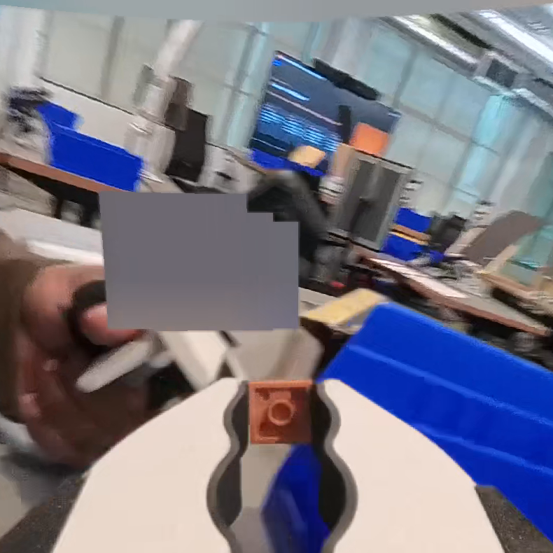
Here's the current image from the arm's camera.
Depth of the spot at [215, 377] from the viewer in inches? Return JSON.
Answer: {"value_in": 7.9}
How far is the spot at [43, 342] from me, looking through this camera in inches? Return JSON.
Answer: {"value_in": 11.4}
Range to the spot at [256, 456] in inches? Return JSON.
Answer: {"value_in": 15.3}
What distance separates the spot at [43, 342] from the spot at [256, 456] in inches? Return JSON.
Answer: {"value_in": 6.8}
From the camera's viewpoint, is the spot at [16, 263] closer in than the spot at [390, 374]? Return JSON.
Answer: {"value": false}
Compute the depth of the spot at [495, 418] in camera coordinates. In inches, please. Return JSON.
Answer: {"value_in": 11.6}
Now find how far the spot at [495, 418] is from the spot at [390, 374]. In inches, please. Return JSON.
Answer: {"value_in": 2.9}
